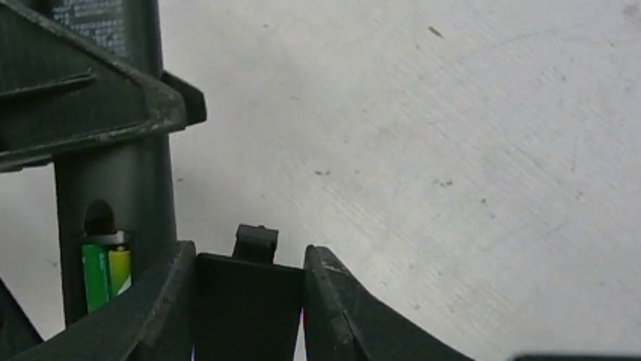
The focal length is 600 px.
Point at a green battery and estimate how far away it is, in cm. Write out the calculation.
Location: (107, 269)
Endpoints: (83, 274), (130, 269)
Size in pixels = sqrt((130 - 83)**2 + (274 - 269)**2) = 47 px
Real size ~ 1.7 cm
Depth = focal length * real size / size in pixels = 600 * 1.7 / 47 = 21.7 cm
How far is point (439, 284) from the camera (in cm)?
36.2
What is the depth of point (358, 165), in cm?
39.7
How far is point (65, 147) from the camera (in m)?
0.210
